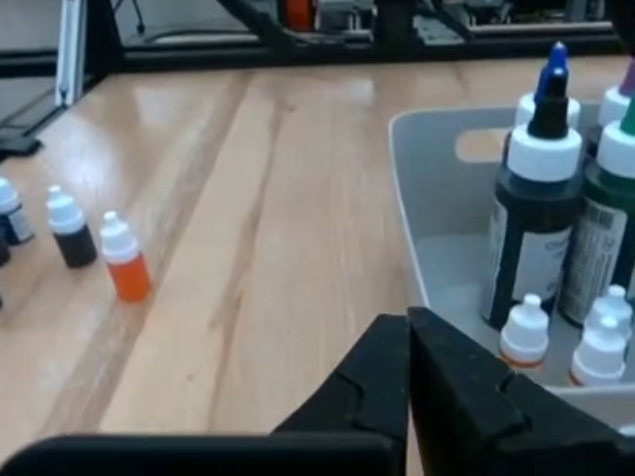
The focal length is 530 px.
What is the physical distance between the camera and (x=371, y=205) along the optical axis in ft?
1.19

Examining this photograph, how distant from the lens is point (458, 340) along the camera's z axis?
8.7cm

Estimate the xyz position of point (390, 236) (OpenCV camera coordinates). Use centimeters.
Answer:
(4.6, -0.1, 32.8)

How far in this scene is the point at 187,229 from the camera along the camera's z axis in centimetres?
35.1

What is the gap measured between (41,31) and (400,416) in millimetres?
3830

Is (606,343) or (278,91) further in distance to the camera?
(278,91)

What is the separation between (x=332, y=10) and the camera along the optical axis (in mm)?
2178

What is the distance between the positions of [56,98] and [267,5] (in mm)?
2105

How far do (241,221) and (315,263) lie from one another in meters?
0.07

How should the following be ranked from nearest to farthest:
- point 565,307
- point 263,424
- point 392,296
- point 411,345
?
point 411,345, point 263,424, point 565,307, point 392,296

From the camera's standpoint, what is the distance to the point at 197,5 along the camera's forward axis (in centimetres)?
344.5

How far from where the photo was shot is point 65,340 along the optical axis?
270 mm

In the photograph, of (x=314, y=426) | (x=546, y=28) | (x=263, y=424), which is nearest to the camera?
(x=314, y=426)

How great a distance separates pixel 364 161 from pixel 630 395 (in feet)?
1.04

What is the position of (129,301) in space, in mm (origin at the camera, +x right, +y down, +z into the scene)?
(-101, 34, 293)

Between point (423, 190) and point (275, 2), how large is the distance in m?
2.41

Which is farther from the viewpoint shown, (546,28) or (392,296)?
(546,28)

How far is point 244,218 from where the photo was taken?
1.173 feet

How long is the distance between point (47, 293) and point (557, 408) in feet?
0.99

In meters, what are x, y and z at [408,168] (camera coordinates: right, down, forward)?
(0.051, -0.039, 0.292)

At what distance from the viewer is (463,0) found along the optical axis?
6.625 ft

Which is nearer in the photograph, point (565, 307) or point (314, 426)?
point (314, 426)

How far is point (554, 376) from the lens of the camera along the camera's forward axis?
0.727 feet
